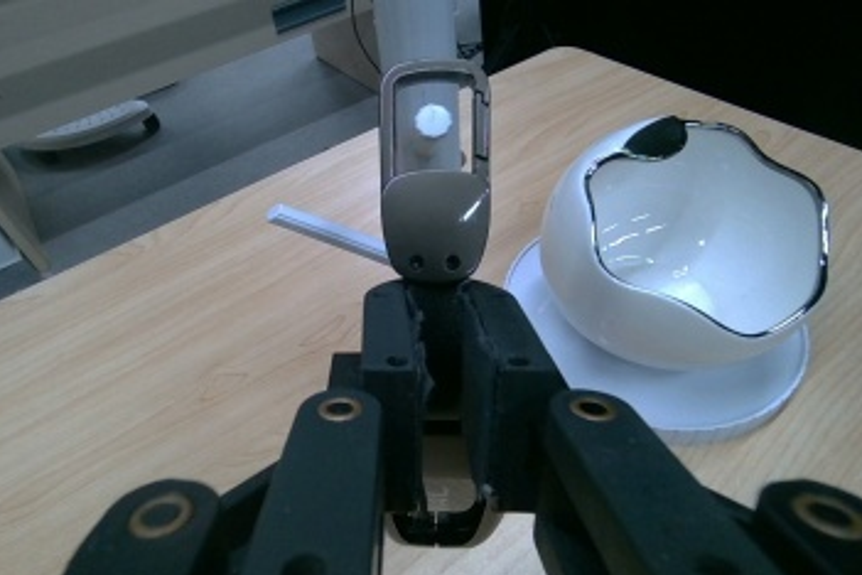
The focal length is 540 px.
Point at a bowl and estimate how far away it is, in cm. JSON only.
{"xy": [686, 229], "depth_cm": 31.7}
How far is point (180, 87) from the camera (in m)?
1.99
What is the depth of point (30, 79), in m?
1.16
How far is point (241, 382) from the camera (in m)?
0.33
